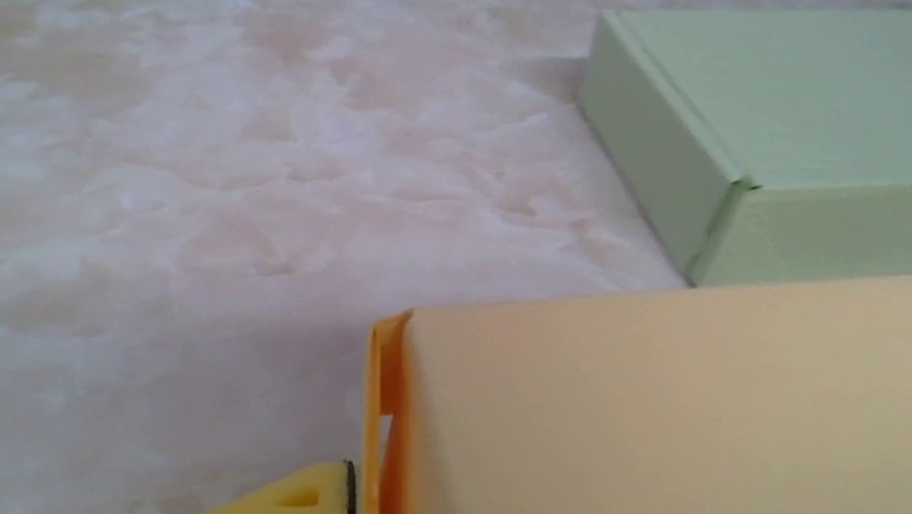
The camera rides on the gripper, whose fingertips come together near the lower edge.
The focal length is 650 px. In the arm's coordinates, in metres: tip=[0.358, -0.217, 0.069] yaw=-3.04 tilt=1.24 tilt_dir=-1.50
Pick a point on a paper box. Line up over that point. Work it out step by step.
Paper box: pixel (562, 448)
Spot straight below the gripper: (382, 500)
Offset right in the image: about 0.016 m
Offset up in the image: about -0.008 m (measured in the arm's xy plane; from this camera angle, the point appears above the landing spot)
Image right, in the arm's axes = (cos(yaw), sin(yaw)) = (cos(-3.04), sin(-3.04)) = (-0.995, -0.101)
Image up, in the arm's axes = (-sin(yaw), cos(yaw)) = (0.101, -0.995)
Move = offset right * image right + offset up * image up = 0.016 * (-0.995, -0.101) + (-0.008) * (0.101, -0.995) = (-0.017, 0.006) m
New position = tip + move = (0.358, -0.217) + (-0.017, 0.006) = (0.341, -0.211) m
Length of the move = sqrt((-0.017)^2 + 0.006^2) = 0.018 m
Lined up already (within 0.02 m)? 0.018 < 0.02, so yes
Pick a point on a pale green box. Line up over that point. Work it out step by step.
Pale green box: pixel (757, 133)
Spot straight below the gripper: (382, 500)
Offset right in the image: about 0.115 m
Offset up in the image: about 0.125 m
Image right, in the arm's axes = (cos(yaw), sin(yaw)) = (cos(-3.04), sin(-3.04)) = (-0.995, -0.101)
Image up, in the arm's axes = (-sin(yaw), cos(yaw)) = (0.101, -0.995)
Move = offset right * image right + offset up * image up = 0.115 * (-0.995, -0.101) + 0.125 * (0.101, -0.995) = (-0.102, -0.136) m
New position = tip + move = (0.358, -0.217) + (-0.102, -0.136) = (0.256, -0.353) m
Length of the move = sqrt((-0.102)^2 + (-0.136)^2) = 0.170 m
Lined up already (within 0.02 m)? 0.170 >= 0.02, so no
